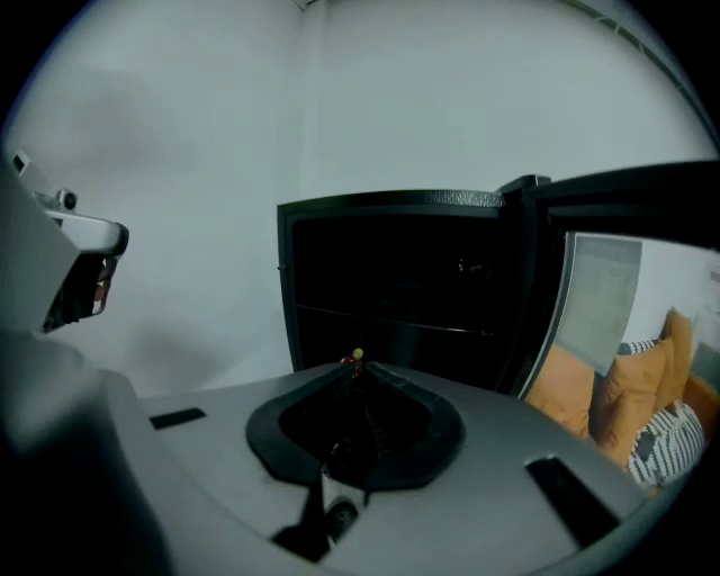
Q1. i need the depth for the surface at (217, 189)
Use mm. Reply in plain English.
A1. The surface at (217, 189) is at a depth of 407 millimetres.

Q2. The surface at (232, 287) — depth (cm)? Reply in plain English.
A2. The surface at (232, 287) has a depth from the camera of 50.4 centimetres.

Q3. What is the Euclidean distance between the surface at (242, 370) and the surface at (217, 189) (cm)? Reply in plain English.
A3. The estimated distance from the surface at (217, 189) to the surface at (242, 370) is 64.9 centimetres.

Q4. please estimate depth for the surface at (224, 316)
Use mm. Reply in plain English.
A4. The camera sees the surface at (224, 316) at a depth of 479 millimetres.

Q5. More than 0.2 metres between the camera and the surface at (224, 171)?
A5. yes

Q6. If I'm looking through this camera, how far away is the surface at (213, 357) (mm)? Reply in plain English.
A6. In camera coordinates, the surface at (213, 357) has a depth of 433 millimetres.

